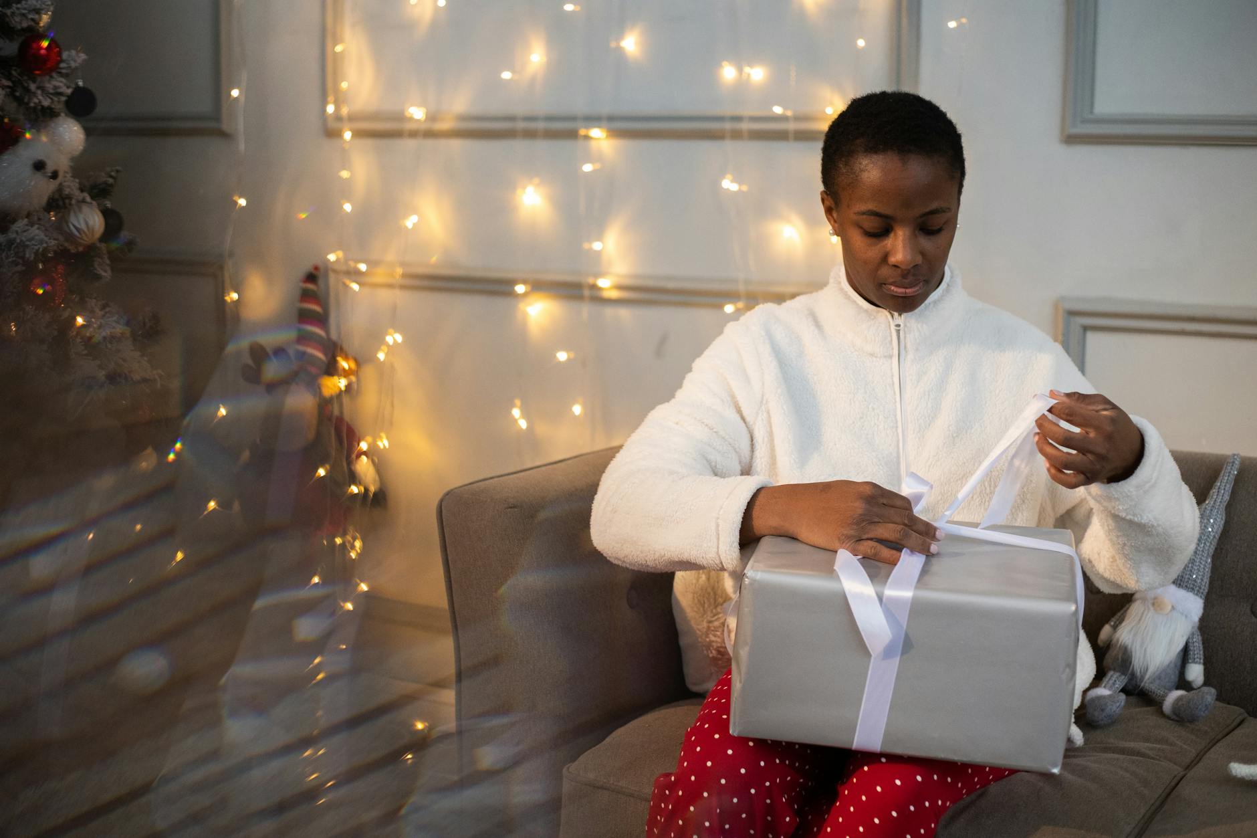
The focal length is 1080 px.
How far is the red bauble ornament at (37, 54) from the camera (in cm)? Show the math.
Edges: (17, 55), (62, 54)
Real size ≈ 7.7 cm
Size in the image = √((62 − 17)² + (55 − 54)²) = 45 px
Depth = focal length × real size / size in the image = 1080 × 7.7 / 45 = 184.8 cm
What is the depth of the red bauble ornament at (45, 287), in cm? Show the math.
Edges: (50, 262), (50, 308)
Real size ≈ 8.9 cm
Size in the image = 308 − 262 = 46 px
Depth = focal length × real size / size in the image = 1080 × 8.9 / 46 = 209.0 cm
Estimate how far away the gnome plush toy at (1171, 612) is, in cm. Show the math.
Edges: (1227, 458), (1200, 719)
Real size ≈ 31.5 cm
Size in the image = √((1227 − 1200)² + (719 − 458)²) = 262 px
Depth = focal length × real size / size in the image = 1080 × 31.5 / 262 = 129.8 cm
